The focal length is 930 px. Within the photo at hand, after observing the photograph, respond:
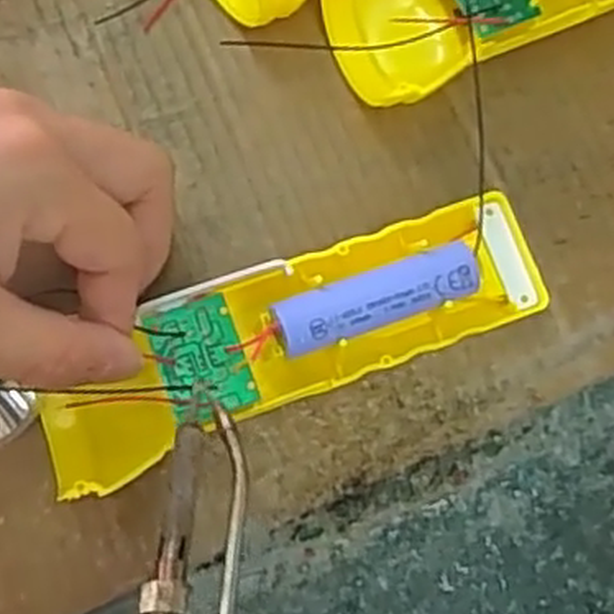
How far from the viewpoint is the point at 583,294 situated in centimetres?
31.1

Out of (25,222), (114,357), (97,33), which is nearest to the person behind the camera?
(25,222)

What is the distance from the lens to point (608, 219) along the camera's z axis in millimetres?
316

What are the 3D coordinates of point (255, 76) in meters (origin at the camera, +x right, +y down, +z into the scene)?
(-0.018, -0.081, 0.323)

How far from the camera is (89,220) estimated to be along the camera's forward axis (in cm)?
23.6

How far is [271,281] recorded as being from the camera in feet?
0.947

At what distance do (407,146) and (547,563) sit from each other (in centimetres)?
14.5

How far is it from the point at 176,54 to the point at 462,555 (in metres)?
0.193

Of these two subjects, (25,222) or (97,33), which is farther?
(97,33)

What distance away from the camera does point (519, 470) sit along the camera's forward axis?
307 millimetres

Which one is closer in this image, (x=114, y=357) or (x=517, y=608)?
(x=114, y=357)

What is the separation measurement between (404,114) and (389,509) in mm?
133

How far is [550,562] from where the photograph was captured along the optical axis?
0.991 ft

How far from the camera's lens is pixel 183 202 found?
31.2cm

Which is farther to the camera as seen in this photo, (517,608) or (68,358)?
(517,608)

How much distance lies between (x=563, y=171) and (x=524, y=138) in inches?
0.70

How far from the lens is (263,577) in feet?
0.979

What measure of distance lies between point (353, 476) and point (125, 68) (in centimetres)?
15.7

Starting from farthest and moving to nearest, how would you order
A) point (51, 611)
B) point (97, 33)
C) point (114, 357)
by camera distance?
point (97, 33), point (51, 611), point (114, 357)

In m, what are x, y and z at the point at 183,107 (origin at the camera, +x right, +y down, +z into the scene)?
(-0.043, -0.069, 0.317)

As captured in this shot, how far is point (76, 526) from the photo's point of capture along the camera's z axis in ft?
0.958

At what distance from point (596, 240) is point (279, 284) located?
0.111 m

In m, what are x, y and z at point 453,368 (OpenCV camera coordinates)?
(0.048, 0.020, 0.306)
